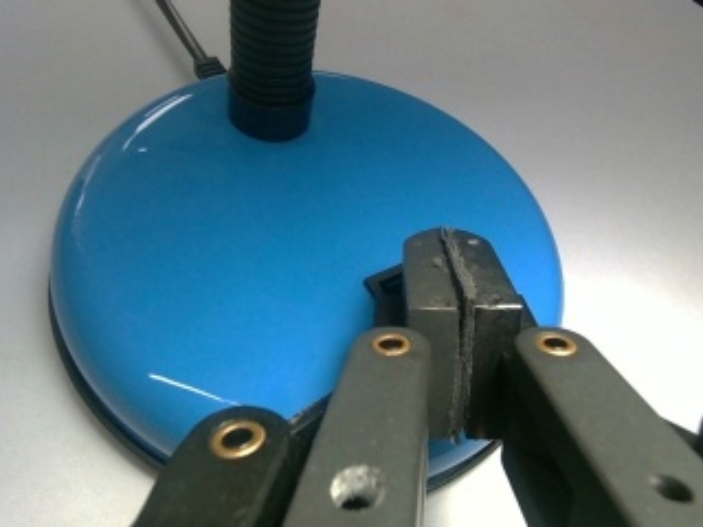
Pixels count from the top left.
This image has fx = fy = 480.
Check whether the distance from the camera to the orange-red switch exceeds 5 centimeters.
I'd need a view that shows the orange-red switch, and this one doesn't.
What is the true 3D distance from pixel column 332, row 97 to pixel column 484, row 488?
About 12.5 centimeters apart.
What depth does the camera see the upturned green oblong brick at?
There isn't an upturned green oblong brick in this view.
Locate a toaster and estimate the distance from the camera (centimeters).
There isn't a toaster in this view.
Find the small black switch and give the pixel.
column 385, row 286
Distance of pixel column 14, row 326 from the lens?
Estimated at 12.4 centimeters.
